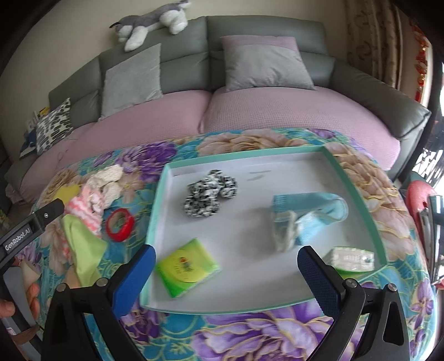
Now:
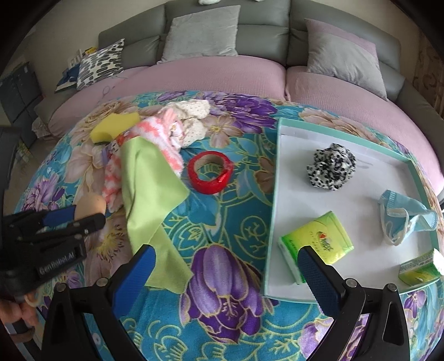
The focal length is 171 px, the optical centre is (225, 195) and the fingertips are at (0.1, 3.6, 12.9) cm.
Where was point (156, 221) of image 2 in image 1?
[93, 266]
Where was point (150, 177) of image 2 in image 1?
[82, 238]
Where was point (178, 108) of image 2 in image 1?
[97, 179]
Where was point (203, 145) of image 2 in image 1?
[119, 203]
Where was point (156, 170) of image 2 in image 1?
[84, 232]
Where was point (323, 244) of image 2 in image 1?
[185, 267]
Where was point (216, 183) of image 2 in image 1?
[121, 234]
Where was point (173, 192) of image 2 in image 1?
[98, 245]
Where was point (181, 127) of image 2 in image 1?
[99, 194]
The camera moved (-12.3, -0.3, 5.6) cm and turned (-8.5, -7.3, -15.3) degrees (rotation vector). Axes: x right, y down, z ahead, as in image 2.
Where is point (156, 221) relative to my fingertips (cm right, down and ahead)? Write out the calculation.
Match in image 1: (93, 266)
Lens distortion: too large to triangulate
Estimated depth ≈ 17.0 cm
Right of the camera ≈ -7.3 cm
Down from the camera ≈ 2.7 cm
Offset = (right, down, depth) − fingertips = (-7.3, 2.7, 17.0) − (0.1, 3.6, 12.9) = (-7.4, -0.9, 4.1) cm
Would closing now pinch that exact spot? no
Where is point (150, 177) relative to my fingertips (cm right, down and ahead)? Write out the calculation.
Match in image 1: (82, 238)
Lens distortion: too large to triangulate
Estimated depth ≈ 16.0 cm
Right of the camera ≈ -7.5 cm
Down from the camera ≈ -1.9 cm
Offset = (right, down, depth) − fingertips = (-7.5, -1.9, 16.0) − (0.1, 3.6, 12.9) = (-7.6, -5.5, 3.1) cm
Would closing now pinch that exact spot? no
